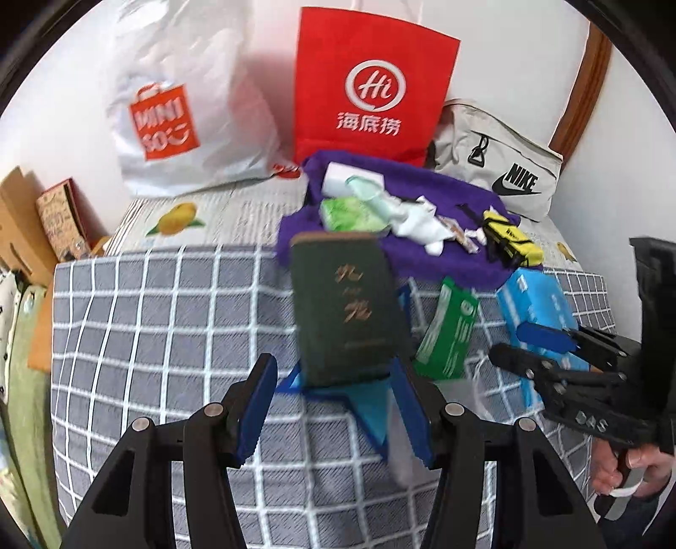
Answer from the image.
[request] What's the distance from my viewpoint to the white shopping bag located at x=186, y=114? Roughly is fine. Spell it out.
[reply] two hundred four millimetres
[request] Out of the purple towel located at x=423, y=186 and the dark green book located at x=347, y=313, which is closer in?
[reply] the dark green book
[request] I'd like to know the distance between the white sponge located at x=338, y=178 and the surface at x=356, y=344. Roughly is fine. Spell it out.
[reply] two hundred thirty-seven millimetres
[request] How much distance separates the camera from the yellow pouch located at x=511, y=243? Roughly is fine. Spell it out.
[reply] two hundred seventy-one millimetres
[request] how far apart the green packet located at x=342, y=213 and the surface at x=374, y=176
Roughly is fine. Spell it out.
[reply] one hundred seven millimetres
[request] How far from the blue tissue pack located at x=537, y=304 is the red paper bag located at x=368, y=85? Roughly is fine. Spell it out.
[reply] three hundred fifty-six millimetres
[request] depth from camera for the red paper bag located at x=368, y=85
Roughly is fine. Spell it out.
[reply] two hundred seventy-five millimetres
